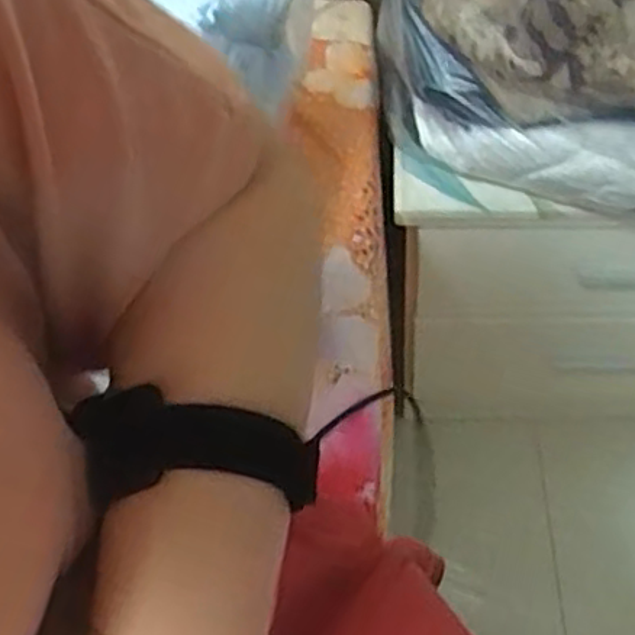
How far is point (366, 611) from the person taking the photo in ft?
1.304

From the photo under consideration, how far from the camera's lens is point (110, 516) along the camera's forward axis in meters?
0.270

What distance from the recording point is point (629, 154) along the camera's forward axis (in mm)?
648

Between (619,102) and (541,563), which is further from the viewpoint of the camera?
(541,563)

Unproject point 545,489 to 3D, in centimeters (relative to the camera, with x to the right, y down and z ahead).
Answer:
(33.7, 25.1, 116.8)

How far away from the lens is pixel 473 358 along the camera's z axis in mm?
1004

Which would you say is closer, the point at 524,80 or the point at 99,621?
the point at 99,621

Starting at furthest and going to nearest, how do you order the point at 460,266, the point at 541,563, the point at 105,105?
the point at 541,563 → the point at 460,266 → the point at 105,105

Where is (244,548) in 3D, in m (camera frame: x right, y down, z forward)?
(-0.021, 0.072, 0.266)

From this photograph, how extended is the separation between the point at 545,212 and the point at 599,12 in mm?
250

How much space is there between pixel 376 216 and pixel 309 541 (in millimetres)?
390

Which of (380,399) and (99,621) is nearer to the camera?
(99,621)

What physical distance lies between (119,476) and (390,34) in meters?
0.620

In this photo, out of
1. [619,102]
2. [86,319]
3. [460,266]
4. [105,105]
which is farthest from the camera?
[460,266]

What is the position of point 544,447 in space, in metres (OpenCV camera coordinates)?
(0.340, 0.192, 1.184)

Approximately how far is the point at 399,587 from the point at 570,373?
65.5 cm

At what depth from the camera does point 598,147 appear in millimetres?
665

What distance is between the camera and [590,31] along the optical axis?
0.569 metres

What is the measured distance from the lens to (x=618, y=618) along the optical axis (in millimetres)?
1072

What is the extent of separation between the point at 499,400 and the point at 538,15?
602 mm

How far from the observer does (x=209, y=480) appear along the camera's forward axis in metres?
0.268

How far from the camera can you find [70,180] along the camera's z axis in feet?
0.822

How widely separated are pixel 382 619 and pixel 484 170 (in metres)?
0.478
